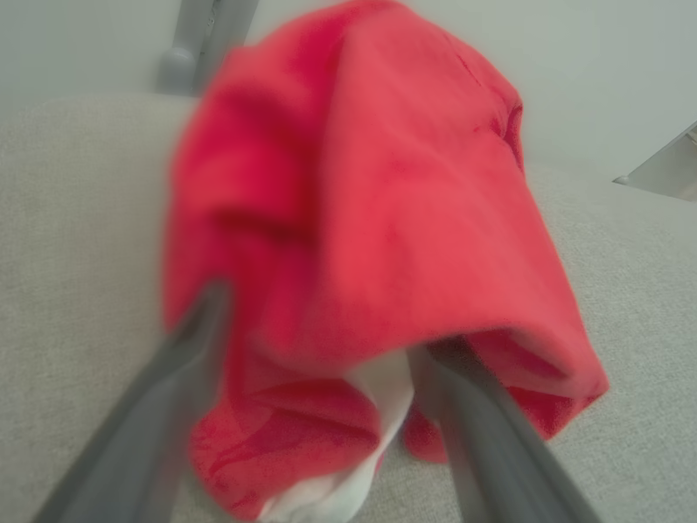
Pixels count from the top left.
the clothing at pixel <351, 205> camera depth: 9 cm
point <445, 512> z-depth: 16 cm
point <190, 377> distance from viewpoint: 8 cm
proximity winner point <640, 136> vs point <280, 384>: point <280, 384>
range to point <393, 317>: 8 cm
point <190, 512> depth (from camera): 12 cm
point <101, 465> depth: 6 cm
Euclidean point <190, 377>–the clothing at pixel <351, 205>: 5 cm
